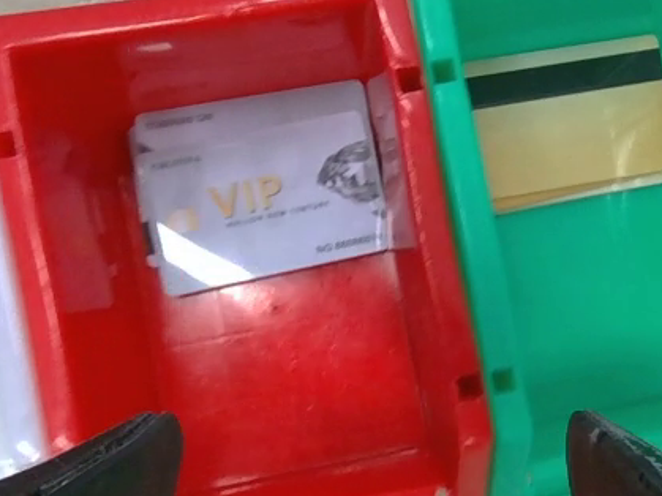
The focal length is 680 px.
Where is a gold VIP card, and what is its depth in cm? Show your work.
Position in the image: (574, 120)
Endpoints: (560, 50), (587, 194)
Size in the image = sqrt((587 - 560)^2 + (194 - 50)^2) = 147 px
Physical size ≈ 5.7 cm
Distance from the camera = focal length * physical size / size in the image = 680 * 5.7 / 147 = 26.4 cm
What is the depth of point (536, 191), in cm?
26.7
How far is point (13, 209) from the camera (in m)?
0.181
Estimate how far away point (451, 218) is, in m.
0.193
